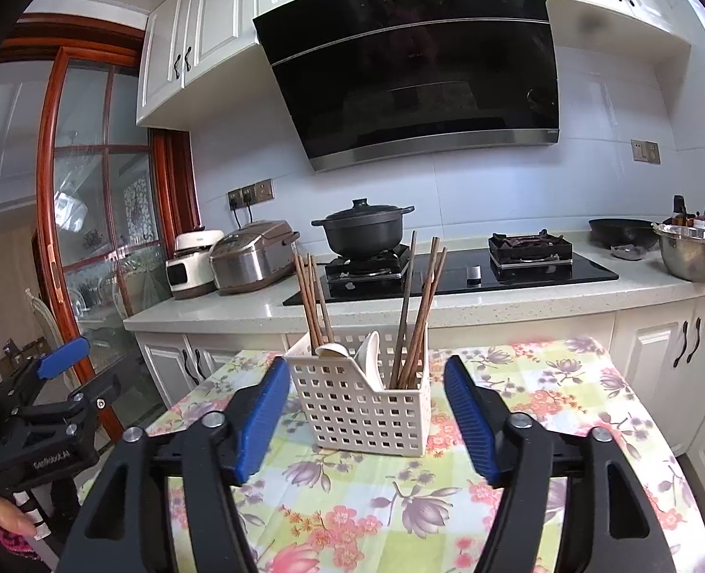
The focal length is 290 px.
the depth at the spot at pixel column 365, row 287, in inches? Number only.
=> 29
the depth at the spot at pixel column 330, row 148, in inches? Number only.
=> 38
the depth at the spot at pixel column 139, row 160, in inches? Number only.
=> 44
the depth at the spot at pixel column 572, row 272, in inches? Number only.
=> 21
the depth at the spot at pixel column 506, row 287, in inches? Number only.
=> 21
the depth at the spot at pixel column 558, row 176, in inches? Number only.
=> 33
